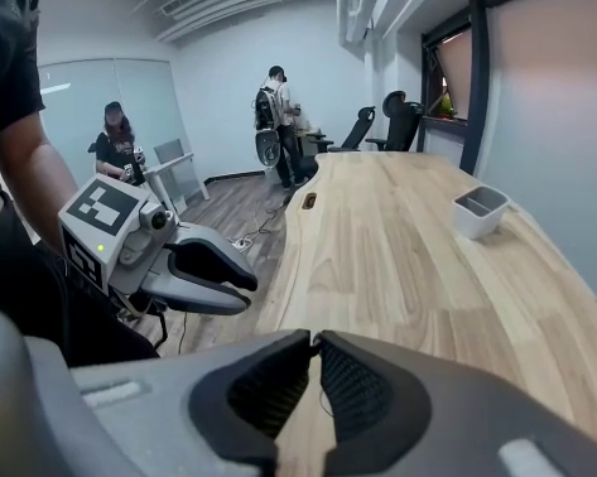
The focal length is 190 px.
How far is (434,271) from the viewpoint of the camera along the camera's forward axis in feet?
0.954

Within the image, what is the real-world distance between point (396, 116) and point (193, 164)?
9.496 feet

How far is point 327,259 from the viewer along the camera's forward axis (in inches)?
14.43

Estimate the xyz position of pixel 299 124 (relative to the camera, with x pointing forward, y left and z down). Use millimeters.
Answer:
(2708, 4, -1774)

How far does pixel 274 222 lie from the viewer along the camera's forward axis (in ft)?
6.787

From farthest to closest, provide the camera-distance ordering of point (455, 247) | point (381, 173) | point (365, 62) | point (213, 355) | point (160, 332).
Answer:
point (365, 62) > point (160, 332) > point (381, 173) > point (455, 247) > point (213, 355)

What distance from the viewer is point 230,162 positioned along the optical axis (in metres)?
3.287

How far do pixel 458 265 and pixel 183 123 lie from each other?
13.641 ft

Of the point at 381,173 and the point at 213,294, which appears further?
the point at 381,173

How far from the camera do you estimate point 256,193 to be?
2825mm

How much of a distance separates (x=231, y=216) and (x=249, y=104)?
1.865m

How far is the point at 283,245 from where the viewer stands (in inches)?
68.05

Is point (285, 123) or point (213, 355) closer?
point (213, 355)

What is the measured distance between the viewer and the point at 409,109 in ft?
3.143

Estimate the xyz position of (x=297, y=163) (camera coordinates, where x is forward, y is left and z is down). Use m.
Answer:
(2.672, 0.029, -1.093)

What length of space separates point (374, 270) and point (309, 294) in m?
0.123

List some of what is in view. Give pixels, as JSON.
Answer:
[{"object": "glasses", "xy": [321, 395]}]

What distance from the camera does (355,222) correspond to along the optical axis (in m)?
0.454
